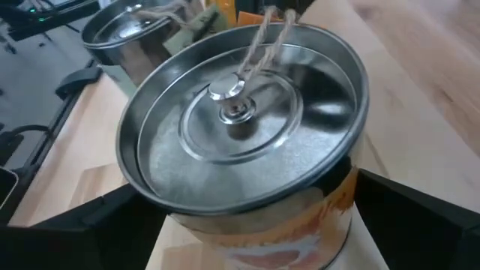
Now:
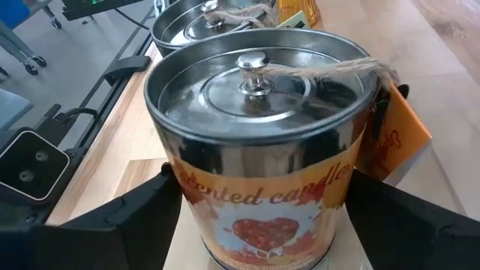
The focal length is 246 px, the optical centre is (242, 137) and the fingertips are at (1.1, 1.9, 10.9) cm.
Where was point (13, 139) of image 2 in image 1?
out of view
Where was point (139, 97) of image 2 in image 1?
[93, 109]
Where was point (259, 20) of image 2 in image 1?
[177, 14]
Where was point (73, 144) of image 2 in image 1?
[22, 163]
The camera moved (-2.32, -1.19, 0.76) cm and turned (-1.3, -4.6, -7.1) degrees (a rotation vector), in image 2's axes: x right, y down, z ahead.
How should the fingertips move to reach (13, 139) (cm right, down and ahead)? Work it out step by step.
Same point in image 1: out of view, so can't triangulate
Depth by eye ≈ 17.3 cm
Right of the camera ≈ -16.3 cm
Down from the camera ≈ 0.2 cm
Offset = (right, down, depth) - fingertips = (-16.3, 0.2, 17.3) - (1.1, 1.9, 10.9) = (-17.4, -1.7, 6.4) cm
Between the fingers? no
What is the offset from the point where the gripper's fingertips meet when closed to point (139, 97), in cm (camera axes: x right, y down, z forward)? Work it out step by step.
Same point in image 1: (93, 109)
Lens distortion: small, but the shift is too small to rely on once the turn is undone
Depth by eye ≈ 26.0 cm
Right of the camera = (x - centre x) · depth / focal length = (139 - 242) · 26.0 / 246 = -10.9 cm
Down from the camera = (y - centre y) · depth / focal length = (97 - 137) · 26.0 / 246 = -4.2 cm
Offset = (right, down, depth) - fingertips = (-10.9, -4.2, 26.0) - (1.1, 1.9, 10.9) = (-12.0, -6.1, 15.1) cm
Between the fingers? no
